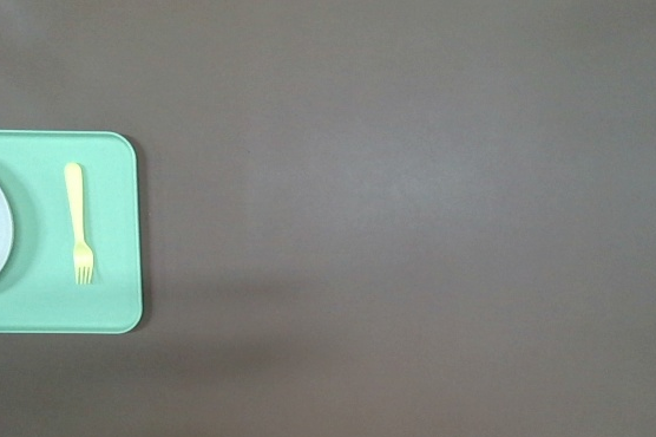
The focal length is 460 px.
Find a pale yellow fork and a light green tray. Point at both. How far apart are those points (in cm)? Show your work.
Pale yellow fork: at (73, 174), depth ≈ 59.2 cm
Light green tray: at (34, 295), depth ≈ 61.5 cm
Gap across the image ≈ 17.3 cm
Depth gap = 61.5 − 59.2 = 2.3 cm
Straight-line distance = √(gap across the image² + depth gap²) = √(17.3² + 2.3²) = 17.5 cm
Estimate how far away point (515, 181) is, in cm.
61.1
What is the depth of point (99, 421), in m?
0.645
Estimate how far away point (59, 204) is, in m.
0.600
